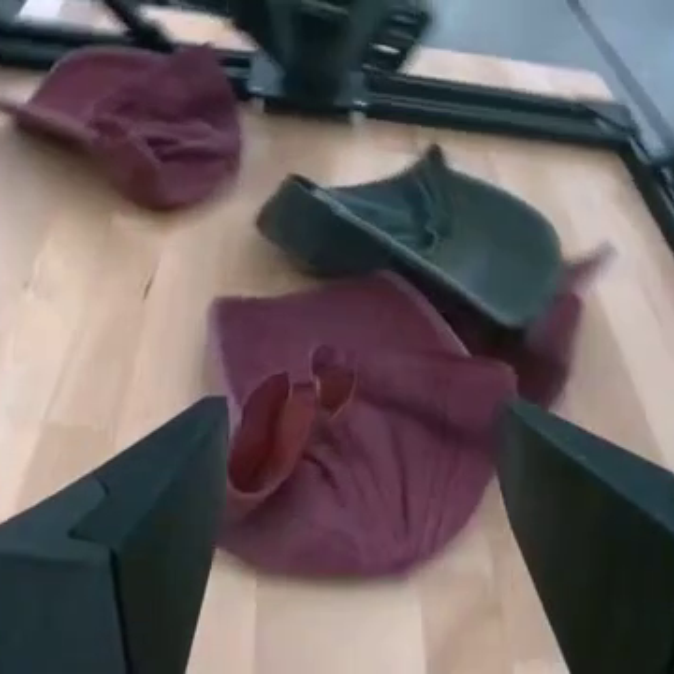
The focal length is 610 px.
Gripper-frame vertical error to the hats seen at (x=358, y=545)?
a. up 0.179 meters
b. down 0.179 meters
b
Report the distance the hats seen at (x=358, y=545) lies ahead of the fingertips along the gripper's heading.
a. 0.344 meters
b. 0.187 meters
b
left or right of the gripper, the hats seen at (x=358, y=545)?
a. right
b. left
a
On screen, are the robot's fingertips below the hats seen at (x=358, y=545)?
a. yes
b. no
b
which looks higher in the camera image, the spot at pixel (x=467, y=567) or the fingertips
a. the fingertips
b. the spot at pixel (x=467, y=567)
a
